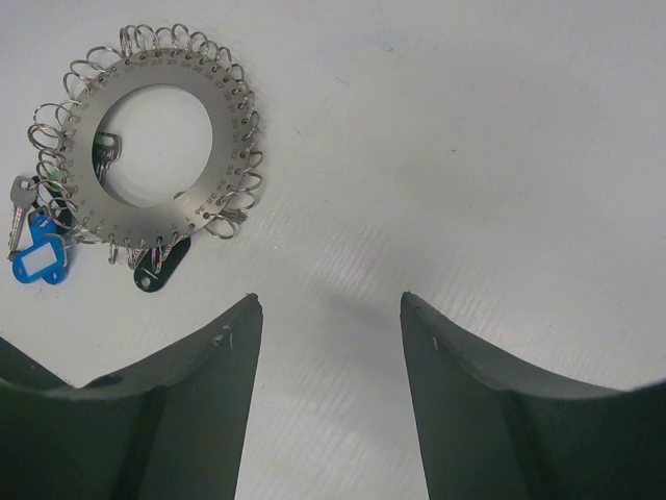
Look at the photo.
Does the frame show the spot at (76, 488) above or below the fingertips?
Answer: below
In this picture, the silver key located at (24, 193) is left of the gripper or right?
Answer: left
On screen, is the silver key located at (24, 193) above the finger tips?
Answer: yes
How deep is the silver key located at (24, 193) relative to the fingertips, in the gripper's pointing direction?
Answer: 5.4 inches
